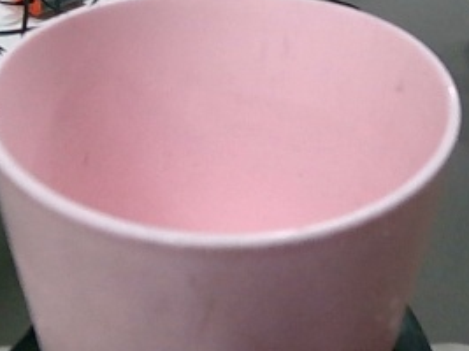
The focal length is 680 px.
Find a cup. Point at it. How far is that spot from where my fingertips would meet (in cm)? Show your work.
Where the fingertips would meet: at (231, 334), depth ≈ 16.4 cm
Cup: at (216, 211), depth ≈ 14.8 cm
Ahead = object depth - fingertip depth = 14.8 - 16.4 = -1.6 cm
Right of the fingertips ≈ -0.2 cm
Down from the fingertips ≈ -3.3 cm
Straight-line distance = √(ahead² + right² + down²) = √((-1.6)² + (-0.2)² + (-3.3)²) = 3.7 cm
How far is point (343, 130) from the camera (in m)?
0.129
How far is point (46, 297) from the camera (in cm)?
8.9
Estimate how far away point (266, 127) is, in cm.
13.9
